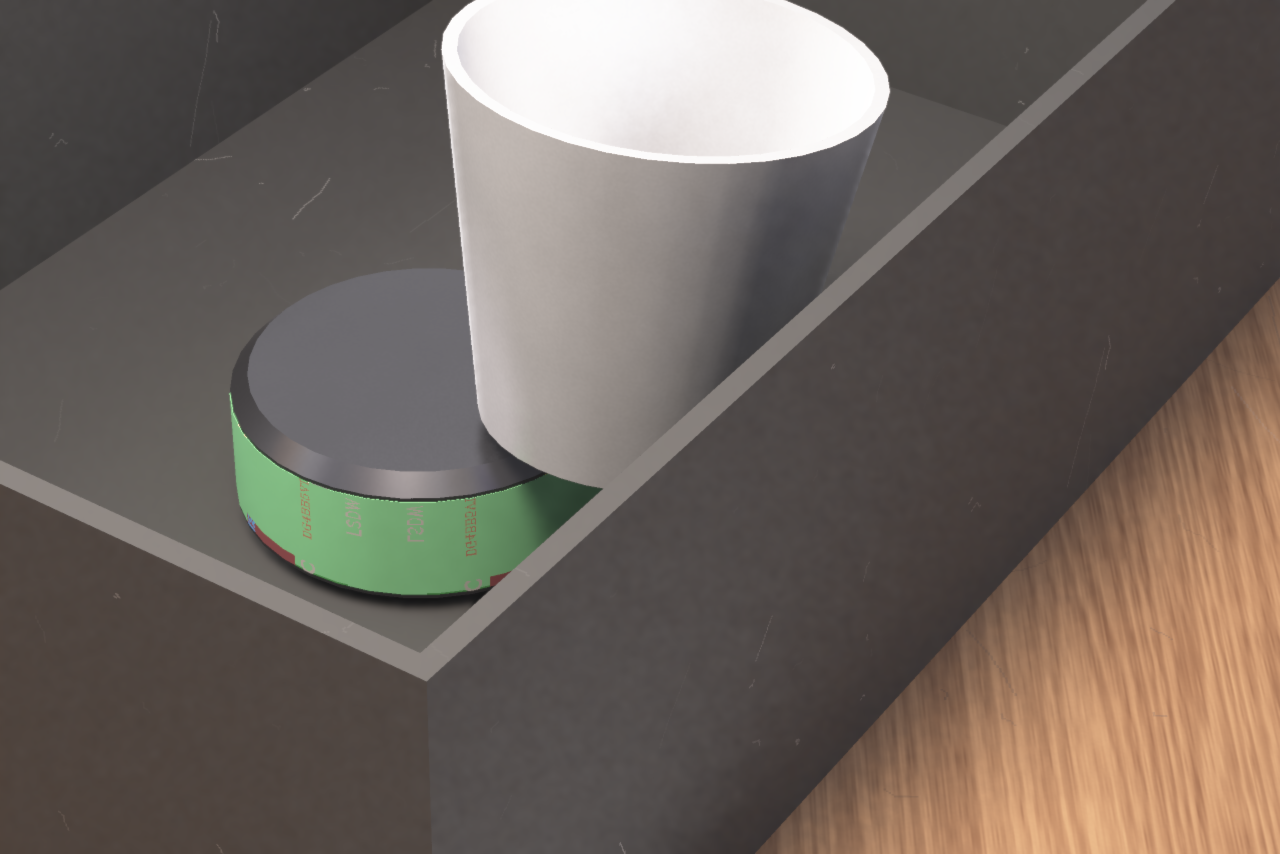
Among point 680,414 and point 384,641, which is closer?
point 384,641

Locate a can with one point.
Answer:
(384, 445)

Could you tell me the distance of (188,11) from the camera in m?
0.813

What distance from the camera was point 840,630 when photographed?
63.5 cm

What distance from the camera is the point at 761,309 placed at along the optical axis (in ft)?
2.094

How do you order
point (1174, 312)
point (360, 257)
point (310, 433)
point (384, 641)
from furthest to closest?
point (360, 257) → point (1174, 312) → point (310, 433) → point (384, 641)

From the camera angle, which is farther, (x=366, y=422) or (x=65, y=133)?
(x=65, y=133)

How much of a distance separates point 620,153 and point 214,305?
0.668ft

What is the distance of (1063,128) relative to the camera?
64.4 cm

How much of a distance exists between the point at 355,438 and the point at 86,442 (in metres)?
0.087

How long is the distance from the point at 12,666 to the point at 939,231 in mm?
190

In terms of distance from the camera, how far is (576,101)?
0.687 metres

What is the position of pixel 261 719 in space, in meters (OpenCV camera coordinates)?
(-0.062, 0.048, 0.525)

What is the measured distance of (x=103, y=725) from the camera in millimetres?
553

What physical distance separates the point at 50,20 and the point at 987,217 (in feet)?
0.849

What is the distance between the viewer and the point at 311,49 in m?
0.865

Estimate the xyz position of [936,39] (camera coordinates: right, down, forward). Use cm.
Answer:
(7.9, -10.3, 85.6)

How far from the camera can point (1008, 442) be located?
680 mm
